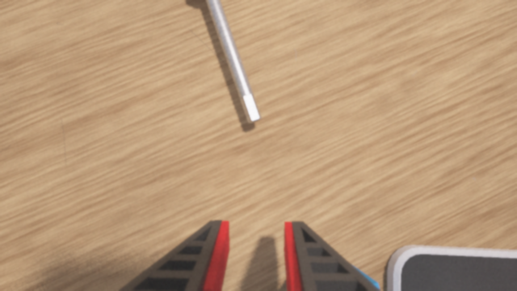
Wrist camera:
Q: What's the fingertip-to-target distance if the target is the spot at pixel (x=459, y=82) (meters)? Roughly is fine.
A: ~0.11 meters.
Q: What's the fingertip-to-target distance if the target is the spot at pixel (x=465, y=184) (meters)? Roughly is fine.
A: ~0.09 meters.
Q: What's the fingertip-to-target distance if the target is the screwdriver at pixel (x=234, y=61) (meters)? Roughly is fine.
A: ~0.06 meters.
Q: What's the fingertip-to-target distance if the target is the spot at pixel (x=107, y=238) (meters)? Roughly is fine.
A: ~0.06 meters.
